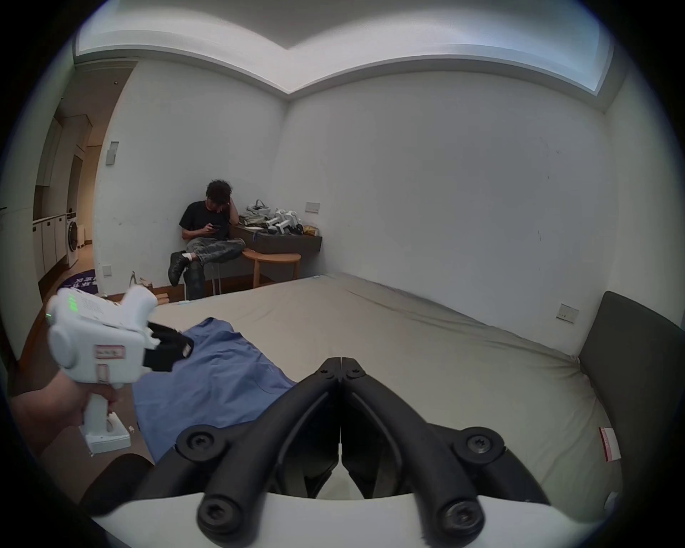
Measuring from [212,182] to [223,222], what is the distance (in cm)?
39.2

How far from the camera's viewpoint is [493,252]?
1.018 m

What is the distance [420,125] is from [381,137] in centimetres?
31.5

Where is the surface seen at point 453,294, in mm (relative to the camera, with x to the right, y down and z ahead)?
(726, 135, 1199)

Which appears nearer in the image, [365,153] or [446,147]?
[446,147]

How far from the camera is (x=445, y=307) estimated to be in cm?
122.9

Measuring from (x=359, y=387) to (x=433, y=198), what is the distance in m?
1.380

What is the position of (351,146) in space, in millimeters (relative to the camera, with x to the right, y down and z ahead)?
(71, -1074, 1489)

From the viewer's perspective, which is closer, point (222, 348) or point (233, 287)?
point (222, 348)

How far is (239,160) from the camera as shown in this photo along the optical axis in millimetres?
1720

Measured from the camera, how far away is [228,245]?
1.238 meters

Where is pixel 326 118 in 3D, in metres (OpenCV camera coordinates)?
(-0.161, -1.520, 1.589)

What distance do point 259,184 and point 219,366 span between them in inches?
82.55

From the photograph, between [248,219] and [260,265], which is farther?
[248,219]

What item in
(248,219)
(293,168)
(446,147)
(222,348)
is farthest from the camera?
(293,168)

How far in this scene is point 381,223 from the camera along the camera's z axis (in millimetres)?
1440

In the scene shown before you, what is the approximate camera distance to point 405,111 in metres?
1.176

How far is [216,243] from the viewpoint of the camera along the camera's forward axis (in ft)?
3.964

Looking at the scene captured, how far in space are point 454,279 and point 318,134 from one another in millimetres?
1770

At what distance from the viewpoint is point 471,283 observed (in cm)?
112.3

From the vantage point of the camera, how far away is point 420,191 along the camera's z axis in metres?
1.240

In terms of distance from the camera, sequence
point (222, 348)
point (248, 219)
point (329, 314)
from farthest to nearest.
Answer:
point (248, 219)
point (329, 314)
point (222, 348)

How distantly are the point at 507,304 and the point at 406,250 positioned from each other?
0.783 m
